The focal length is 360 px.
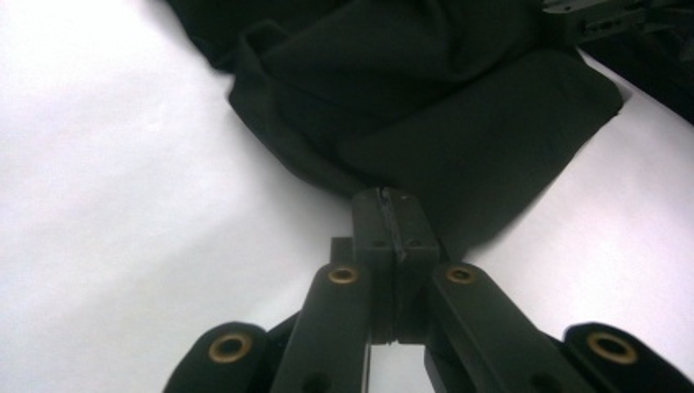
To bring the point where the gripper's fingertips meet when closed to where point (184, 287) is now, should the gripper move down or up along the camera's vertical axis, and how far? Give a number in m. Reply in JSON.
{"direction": "down", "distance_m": 0.023}

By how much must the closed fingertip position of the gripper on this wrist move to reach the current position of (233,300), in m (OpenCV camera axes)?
(-0.049, 0.028, 0.009)

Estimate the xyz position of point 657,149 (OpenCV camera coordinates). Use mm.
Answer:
(195, -30, 221)

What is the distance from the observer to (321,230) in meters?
0.141

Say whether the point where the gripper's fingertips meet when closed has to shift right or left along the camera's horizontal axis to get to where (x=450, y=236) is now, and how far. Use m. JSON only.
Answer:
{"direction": "right", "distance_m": 0.031}

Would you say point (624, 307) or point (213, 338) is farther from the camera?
point (624, 307)

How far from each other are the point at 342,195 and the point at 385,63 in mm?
67

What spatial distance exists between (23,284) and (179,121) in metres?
0.074

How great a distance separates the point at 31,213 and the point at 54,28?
0.267 ft

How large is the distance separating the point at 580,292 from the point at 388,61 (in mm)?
137

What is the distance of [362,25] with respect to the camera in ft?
0.524

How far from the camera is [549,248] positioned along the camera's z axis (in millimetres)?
168

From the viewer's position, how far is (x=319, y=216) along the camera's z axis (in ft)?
0.465

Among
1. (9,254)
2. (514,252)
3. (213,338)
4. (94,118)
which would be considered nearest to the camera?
(213,338)

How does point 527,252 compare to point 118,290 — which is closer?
point 118,290

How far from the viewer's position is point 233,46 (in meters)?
0.160

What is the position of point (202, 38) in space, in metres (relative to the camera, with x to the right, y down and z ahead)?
(-0.065, -0.071, 0.157)

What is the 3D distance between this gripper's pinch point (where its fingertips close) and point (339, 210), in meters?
0.029

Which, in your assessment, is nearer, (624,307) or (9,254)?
(9,254)

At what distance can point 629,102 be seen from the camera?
23.3 cm

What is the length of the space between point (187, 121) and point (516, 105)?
0.154 m

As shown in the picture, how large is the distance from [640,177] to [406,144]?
15.6cm

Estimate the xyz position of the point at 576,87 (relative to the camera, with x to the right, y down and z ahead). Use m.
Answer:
(0.124, -0.059, 0.190)

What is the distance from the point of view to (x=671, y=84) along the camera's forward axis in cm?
23.7

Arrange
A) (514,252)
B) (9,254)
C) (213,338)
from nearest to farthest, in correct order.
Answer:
(213,338)
(9,254)
(514,252)

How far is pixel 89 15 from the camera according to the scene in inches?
5.96

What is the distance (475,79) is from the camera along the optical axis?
180mm
